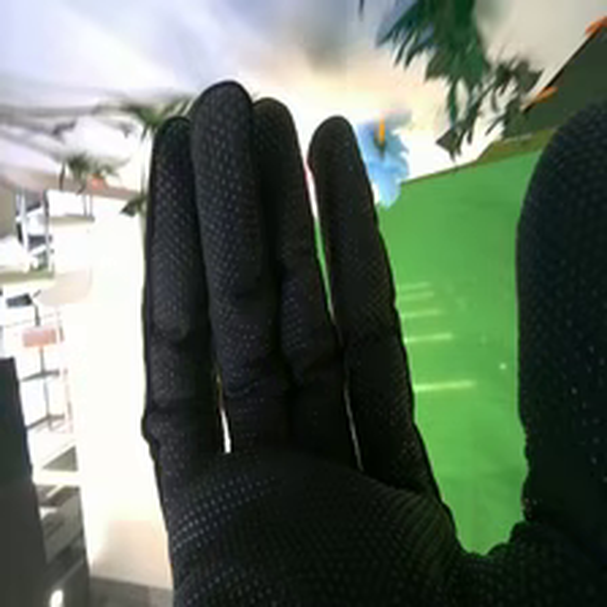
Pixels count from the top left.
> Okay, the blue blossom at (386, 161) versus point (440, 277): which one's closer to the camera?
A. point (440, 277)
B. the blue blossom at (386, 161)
B. the blue blossom at (386, 161)
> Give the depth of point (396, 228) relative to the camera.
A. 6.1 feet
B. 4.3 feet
B. 4.3 feet
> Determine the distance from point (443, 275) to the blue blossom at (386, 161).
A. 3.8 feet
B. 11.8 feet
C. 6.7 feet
A. 3.8 feet
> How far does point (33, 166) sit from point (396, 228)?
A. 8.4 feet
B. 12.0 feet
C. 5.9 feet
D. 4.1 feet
D. 4.1 feet
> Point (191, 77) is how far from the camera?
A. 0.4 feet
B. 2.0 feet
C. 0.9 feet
A. 0.4 feet
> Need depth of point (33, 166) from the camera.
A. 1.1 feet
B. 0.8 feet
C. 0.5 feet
C. 0.5 feet
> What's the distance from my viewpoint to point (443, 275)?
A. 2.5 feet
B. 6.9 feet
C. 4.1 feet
C. 4.1 feet
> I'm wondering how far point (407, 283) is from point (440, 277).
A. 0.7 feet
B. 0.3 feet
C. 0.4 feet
C. 0.4 feet
